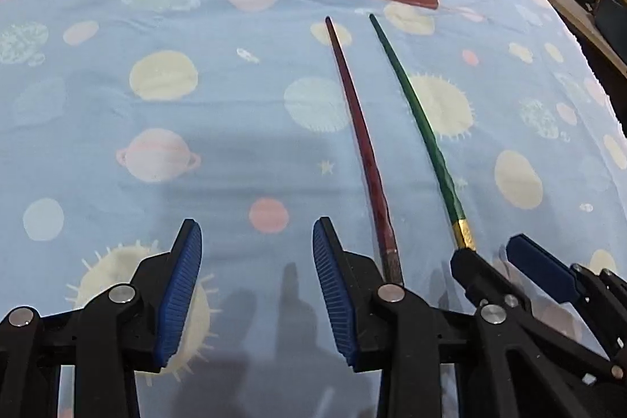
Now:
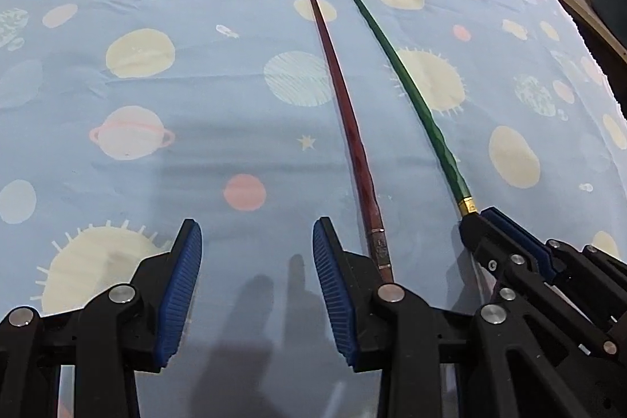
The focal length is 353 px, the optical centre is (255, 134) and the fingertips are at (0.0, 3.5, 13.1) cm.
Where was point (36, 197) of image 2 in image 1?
[64, 216]
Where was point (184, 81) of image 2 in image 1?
[207, 105]
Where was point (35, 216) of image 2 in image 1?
[62, 234]
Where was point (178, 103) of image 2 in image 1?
[202, 127]
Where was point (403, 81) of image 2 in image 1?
[412, 106]
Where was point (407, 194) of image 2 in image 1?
[418, 217]
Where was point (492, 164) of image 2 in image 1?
[497, 187]
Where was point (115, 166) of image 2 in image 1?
[143, 188]
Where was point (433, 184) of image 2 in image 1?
[441, 207]
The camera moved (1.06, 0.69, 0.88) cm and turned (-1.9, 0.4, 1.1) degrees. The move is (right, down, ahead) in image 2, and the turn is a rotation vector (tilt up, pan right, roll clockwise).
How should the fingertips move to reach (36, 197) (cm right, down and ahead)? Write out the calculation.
In image 1: (64, 216)
Lens distortion: too large to triangulate
Depth by eye ≈ 15.0 cm
Right of the camera ≈ -10.9 cm
Down from the camera ≈ 3.1 cm
Offset = (right, down, depth) − fingertips = (-10.9, 3.1, 15.0) − (0.0, 3.5, 13.1) = (-10.9, -0.4, 1.9) cm
Between the fingers? no
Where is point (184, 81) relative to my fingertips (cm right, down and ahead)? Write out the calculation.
In image 1: (207, 105)
Lens distortion: small
With the camera's turn undone = (207, 105) rotated by (1.9, -0.4, -1.1) degrees = (204, 94)
Shift in x = 204 − 184 = 20 px
Pixels from centre = 204 − 255 = -51 px
Depth = (focal length × move right − pixels from centre × move ahead) / shift = (353 × 1.06 − (-51) × 0.88) / 20 = (374.18 − (-44.88)) / 20 = 419.06 / 20 = 21.0 cm
Right of the camera = (x − centre x) × depth / focal length = (184 − 255) × 21.0 / 353 = -4.2 cm
Down from the camera = (y − centre y) × depth / focal length = (81 − 134) × 21.0 / 353 = -3.2 cm
Offset = (right, down, depth) − fingertips = (-4.2, -3.2, 21.0) − (0.0, 3.5, 13.1) = (-4.2, -6.7, 7.9) cm
Between the fingers? no
